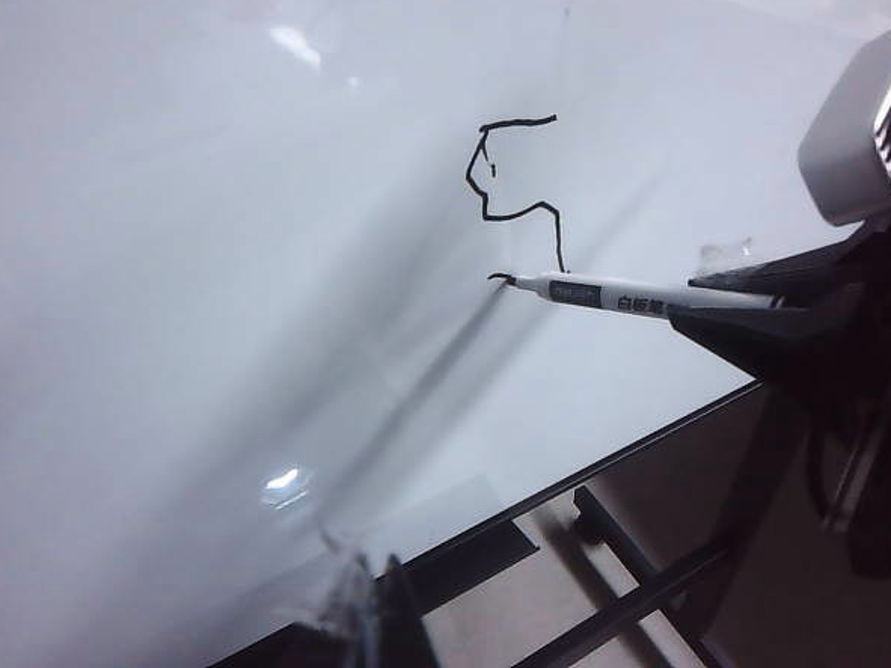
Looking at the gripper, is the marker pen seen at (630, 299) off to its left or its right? Right, judging by the image.
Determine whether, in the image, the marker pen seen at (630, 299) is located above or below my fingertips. The marker pen seen at (630, 299) appears above the fingertips in the image.
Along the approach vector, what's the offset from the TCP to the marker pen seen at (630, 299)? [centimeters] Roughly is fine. It's 20cm.
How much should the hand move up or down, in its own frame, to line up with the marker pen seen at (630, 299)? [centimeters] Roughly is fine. The gripper should go 6cm down.
